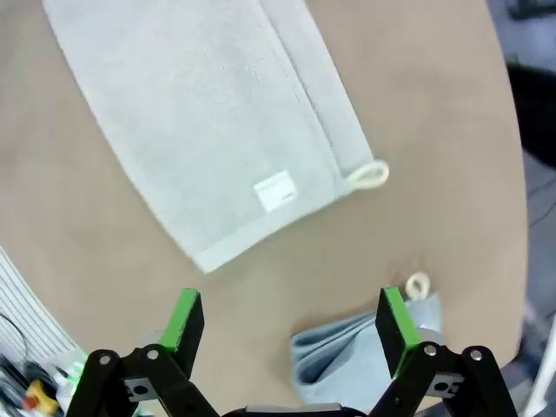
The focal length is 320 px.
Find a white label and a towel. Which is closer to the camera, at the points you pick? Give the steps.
White label: pixel (274, 191), depth: about 26.9 cm
Towel: pixel (217, 99), depth: about 23.7 cm
Depths: 23.7 < 26.9
Closer: towel
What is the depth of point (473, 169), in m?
0.269
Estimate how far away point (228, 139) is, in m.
0.251
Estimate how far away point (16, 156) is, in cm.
24.1
